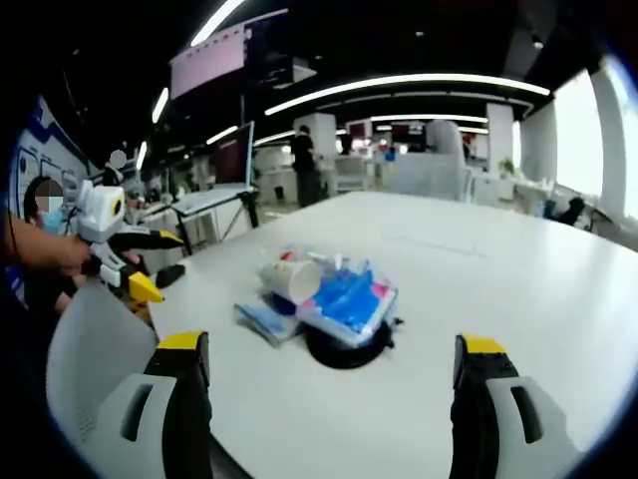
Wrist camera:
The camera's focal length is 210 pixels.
<question>I want to know how far the spot at column 198, row 152 is from the spot at column 377, row 348. Answer in cm. Round it. Use a full sentence.</question>
<answer>The direct distance between the spot at column 198, row 152 and the spot at column 377, row 348 works out to 594 cm.</answer>
<question>Can you estimate how far the spot at column 243, row 180 is from the spot at column 204, row 226? Answer in cm. Round it. Reply in plain English.</question>
<answer>Straight-line distance, the spot at column 204, row 226 to the spot at column 243, row 180: 169 cm.</answer>
<question>What is the range offset of the spot at column 444, row 106 behind the spot at column 204, row 226? Answer in cm. Round it. Use a full sentence.</question>
<answer>The distance from the camera to the spot at column 444, row 106 exceeds that to the spot at column 204, row 226 by 225 cm.</answer>
<question>Say which is nearer to the lens: the spot at column 198, row 152 or the spot at column 377, row 348. Use a full sentence.</question>
<answer>Comparing how far the spot at column 198, row 152 and the spot at column 377, row 348 are from the camera, the nearer is the spot at column 377, row 348.</answer>
<question>As seen in the photo, which lies farther from the camera: the spot at column 243, row 180 or the spot at column 362, row 408? Use a full sentence.</question>
<answer>Of the spot at column 243, row 180 and the spot at column 362, row 408, the camera is farther from the spot at column 243, row 180.</answer>
<question>Looking at this photo, what's the depth of the spot at column 393, row 402? Answer in cm. Round it. Use a full sentence.</question>
<answer>Along the camera's viewing axis, the spot at column 393, row 402 is 17 cm out.</answer>
<question>Calculate the distance from the spot at column 444, row 106 to the spot at column 393, row 402. Answer in cm. Round it. Use a full sentence.</question>
<answer>The spot at column 444, row 106 and the spot at column 393, row 402 sit about 648 cm from each other.</answer>
